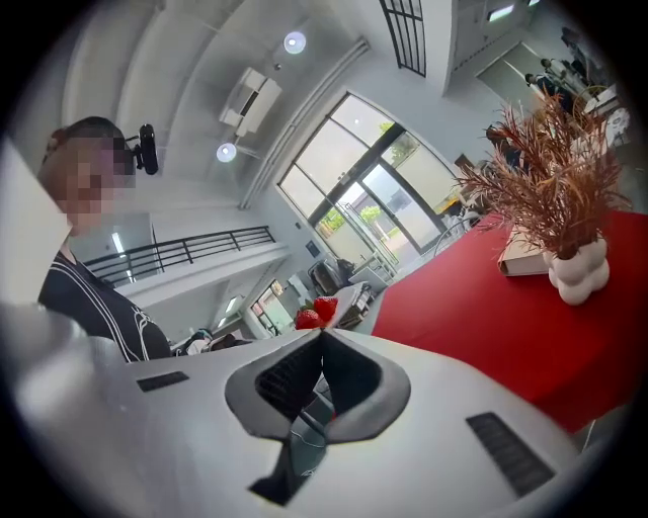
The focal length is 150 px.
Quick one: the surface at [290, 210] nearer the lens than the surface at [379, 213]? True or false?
false
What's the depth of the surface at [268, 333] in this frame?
Maybe 652 cm.
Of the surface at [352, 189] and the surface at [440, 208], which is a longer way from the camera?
I'd go with the surface at [352, 189].
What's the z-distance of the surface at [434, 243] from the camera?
Around 307 cm.
